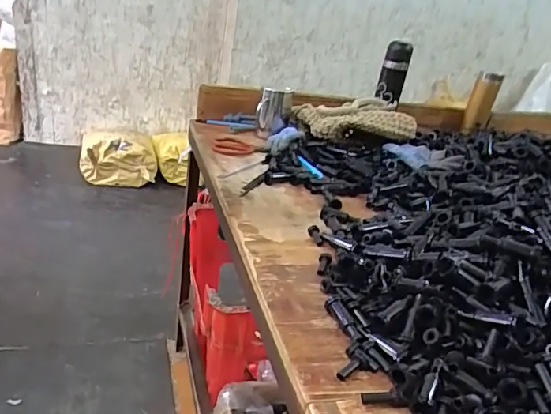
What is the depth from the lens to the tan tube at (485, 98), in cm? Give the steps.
Edges: (491, 73), (468, 132)
True size across the view ≈ 17.4 cm
Size in the image = √((491 - 468)² + (132 - 73)²) = 63 px
Focal length ≈ 480 px
Distance from the camera = focal length × true size / size in the image = 480 × 17.4 / 63 = 132.6 cm
